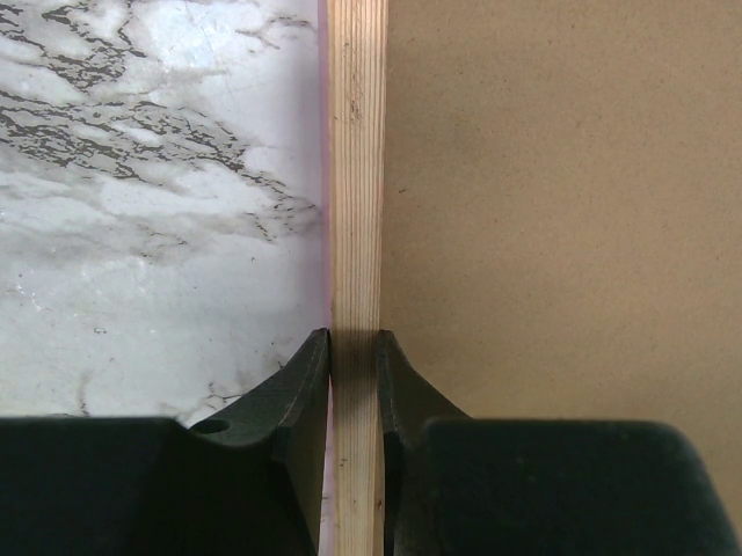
If the hand keeps moving straight where it points, how far until the fingertips are level with the pale plywood rail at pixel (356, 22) (inches)? Leave out the unit.

1.9

